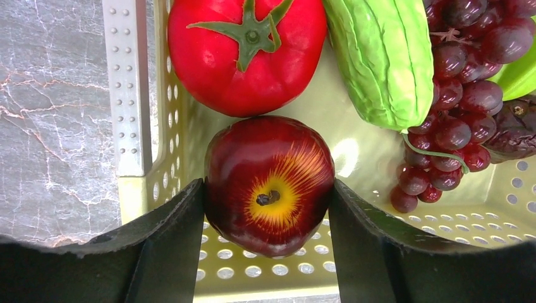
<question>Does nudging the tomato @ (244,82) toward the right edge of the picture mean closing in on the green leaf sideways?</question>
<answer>Yes</answer>
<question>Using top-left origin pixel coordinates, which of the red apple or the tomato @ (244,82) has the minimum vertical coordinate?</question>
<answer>The tomato</answer>
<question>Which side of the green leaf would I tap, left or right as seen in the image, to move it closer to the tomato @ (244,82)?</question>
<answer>Right</answer>
